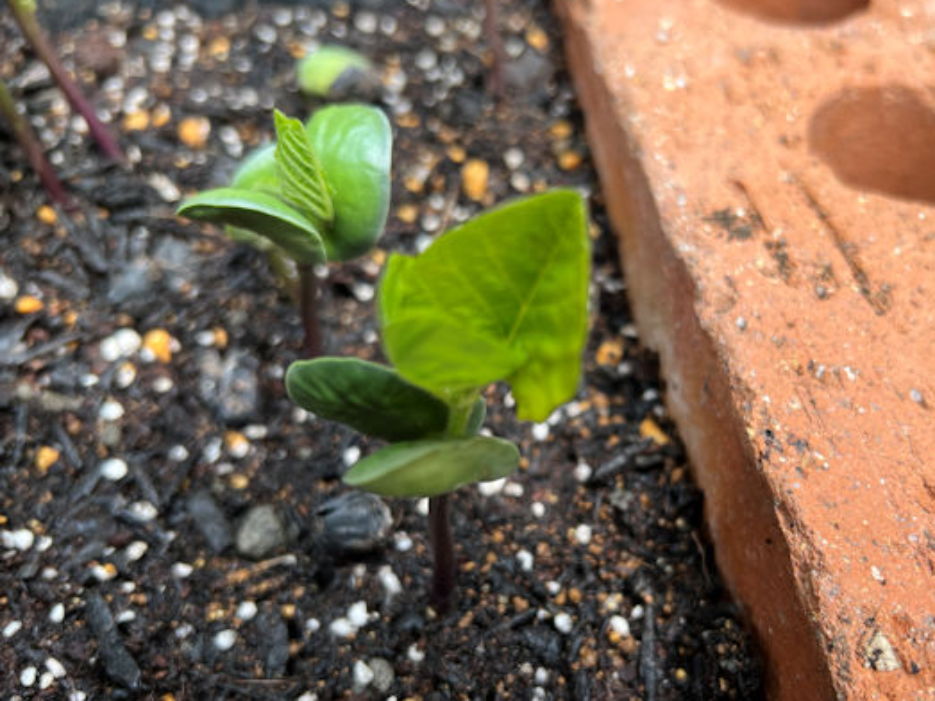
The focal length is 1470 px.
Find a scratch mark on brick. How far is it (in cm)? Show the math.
Position in the image: (850, 256)
Edge pixels: (796, 177), (885, 312)
Size in the image = √((885 - 796)² + (312 - 177)²) = 162 px
Actual size ≈ 2.9 cm
Distance = focal length × actual size / size in the image = 1470 × 2.9 / 162 = 26.3 cm
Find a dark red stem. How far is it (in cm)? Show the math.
Position in the image: (442, 553)
Edge pixels: (438, 496), (444, 610)
Size in the image = √((444 - 438)² + (610 - 496)²) = 114 px
Actual size ≈ 2.0 cm
Distance = focal length × actual size / size in the image = 1470 × 2.0 / 114 = 25.8 cm
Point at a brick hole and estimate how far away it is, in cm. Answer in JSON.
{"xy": [914, 145], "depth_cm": 31.8}
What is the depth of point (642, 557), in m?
0.28
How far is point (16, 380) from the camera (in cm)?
28.7
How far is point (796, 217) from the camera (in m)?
0.28
